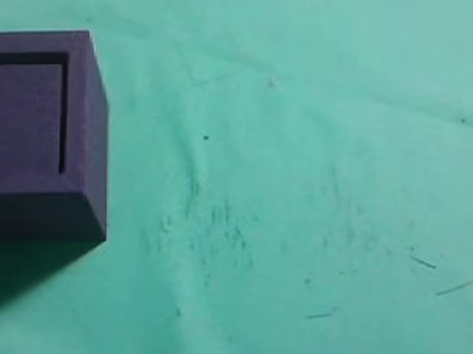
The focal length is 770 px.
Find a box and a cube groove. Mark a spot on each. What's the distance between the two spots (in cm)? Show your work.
Box: pixel (10, 216), depth ~ 37.5 cm
Cube groove: pixel (3, 116), depth ~ 35.6 cm
Offset across the image ~ 4.7 cm
Depth offset = 37.5 - 35.6 = 1.9 cm
Straight-line distance = sqrt(offset across the image**2 + depth offset**2) = sqrt(4.7**2 + 1.9**2) = 5.1 cm
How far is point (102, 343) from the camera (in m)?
0.400
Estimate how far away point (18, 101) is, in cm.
35.8
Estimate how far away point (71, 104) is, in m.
0.354
